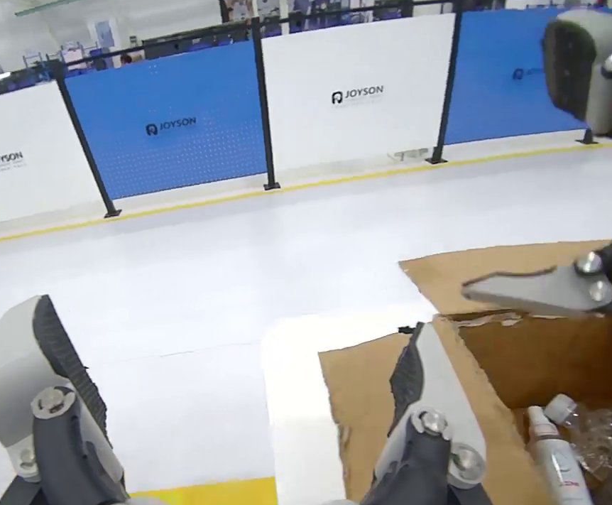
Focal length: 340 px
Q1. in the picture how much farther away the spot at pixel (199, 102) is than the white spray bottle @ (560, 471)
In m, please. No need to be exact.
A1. 2.3 m

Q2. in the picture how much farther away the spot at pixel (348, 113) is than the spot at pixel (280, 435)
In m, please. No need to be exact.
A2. 2.6 m

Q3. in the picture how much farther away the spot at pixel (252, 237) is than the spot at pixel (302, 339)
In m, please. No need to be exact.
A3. 1.8 m

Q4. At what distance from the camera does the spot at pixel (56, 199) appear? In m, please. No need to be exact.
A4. 2.6 m

